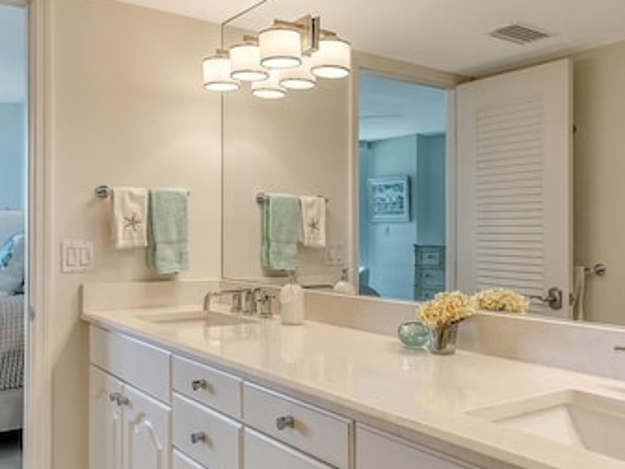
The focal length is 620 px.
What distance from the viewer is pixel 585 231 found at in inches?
59.0

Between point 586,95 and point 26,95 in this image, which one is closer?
point 586,95

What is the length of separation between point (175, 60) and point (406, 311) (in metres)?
1.52

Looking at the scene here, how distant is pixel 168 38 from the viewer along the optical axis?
2656 mm

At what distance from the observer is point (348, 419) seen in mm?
1152

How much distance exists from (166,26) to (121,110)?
0.42 m

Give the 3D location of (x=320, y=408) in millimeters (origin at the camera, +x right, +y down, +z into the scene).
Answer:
(18, 338, 1217)

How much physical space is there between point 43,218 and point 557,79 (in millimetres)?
1854

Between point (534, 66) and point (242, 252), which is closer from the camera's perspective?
point (534, 66)

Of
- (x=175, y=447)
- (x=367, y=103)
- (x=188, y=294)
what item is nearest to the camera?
(x=175, y=447)

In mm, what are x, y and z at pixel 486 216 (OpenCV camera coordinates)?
(502, -51, 1759)

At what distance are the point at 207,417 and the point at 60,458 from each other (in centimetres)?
113

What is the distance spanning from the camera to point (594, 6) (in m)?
1.46

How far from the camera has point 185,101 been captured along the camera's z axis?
271cm

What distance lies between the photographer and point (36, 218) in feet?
7.80

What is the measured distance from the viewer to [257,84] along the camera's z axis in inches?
101

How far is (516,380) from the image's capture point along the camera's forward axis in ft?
4.29

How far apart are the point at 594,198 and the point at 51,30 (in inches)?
78.9

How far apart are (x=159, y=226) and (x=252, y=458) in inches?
53.2

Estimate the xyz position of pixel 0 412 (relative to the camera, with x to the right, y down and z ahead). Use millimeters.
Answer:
(-1687, 965, 3521)

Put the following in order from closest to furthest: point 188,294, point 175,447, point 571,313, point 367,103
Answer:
point 571,313, point 175,447, point 367,103, point 188,294

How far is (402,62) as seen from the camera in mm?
2088

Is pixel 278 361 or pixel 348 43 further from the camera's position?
pixel 348 43
